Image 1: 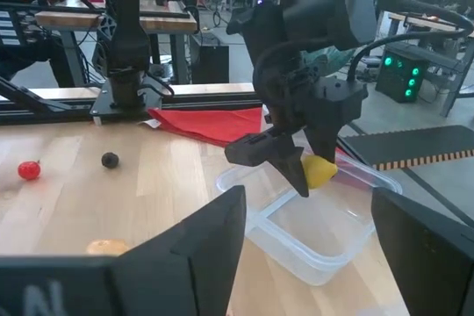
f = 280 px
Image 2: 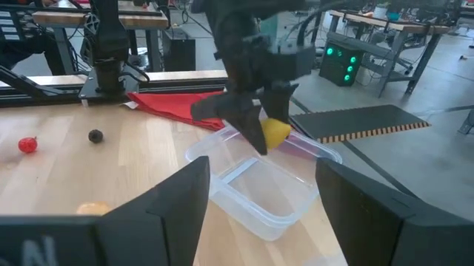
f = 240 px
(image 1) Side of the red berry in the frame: left.
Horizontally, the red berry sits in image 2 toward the left.
